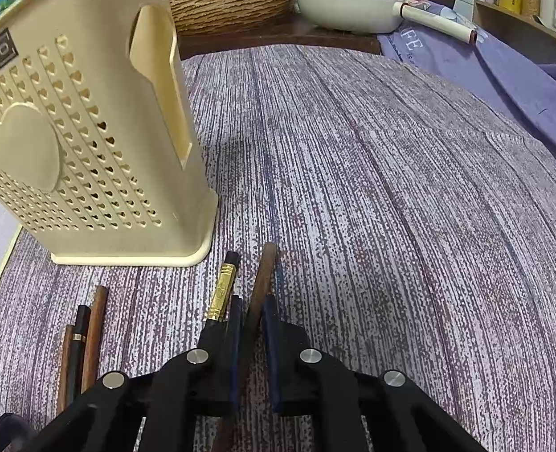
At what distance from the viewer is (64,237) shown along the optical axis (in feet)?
0.442

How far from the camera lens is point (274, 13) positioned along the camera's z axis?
1.850ft

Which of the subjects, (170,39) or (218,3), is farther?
(218,3)

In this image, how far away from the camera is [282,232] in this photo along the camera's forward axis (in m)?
0.165

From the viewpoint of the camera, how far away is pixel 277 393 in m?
0.068

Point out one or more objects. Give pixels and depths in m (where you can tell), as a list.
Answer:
- brown chopstick [264, 270]: 0.142 m
- tabletop [406, 212]: 0.169 m
- gold band [222, 287]

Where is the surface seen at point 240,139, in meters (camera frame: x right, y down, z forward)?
(-0.032, -0.076, 0.231)

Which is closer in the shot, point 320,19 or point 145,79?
point 145,79

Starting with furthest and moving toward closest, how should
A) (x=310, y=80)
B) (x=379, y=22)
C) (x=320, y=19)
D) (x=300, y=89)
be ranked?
(x=320, y=19) → (x=379, y=22) → (x=310, y=80) → (x=300, y=89)

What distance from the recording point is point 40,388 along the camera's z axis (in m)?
0.097

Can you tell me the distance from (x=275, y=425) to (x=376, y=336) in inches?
2.48

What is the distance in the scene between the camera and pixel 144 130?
0.288 feet

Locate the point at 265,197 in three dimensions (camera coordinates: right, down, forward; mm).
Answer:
(-8, -19, 184)

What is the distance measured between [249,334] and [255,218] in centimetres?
7.6

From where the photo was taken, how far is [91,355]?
112 mm

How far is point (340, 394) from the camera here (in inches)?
2.48

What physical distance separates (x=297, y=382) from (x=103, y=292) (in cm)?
12.7

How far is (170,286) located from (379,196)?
0.144 metres
